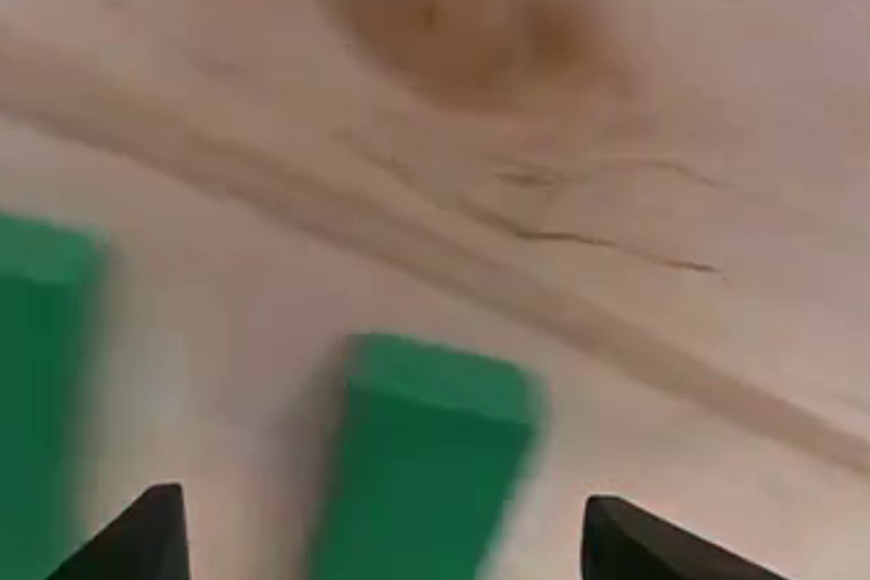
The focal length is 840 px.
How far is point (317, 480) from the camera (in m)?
0.126
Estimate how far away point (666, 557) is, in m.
0.084
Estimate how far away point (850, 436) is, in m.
0.118
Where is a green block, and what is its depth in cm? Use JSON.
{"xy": [438, 425], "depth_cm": 11.0}
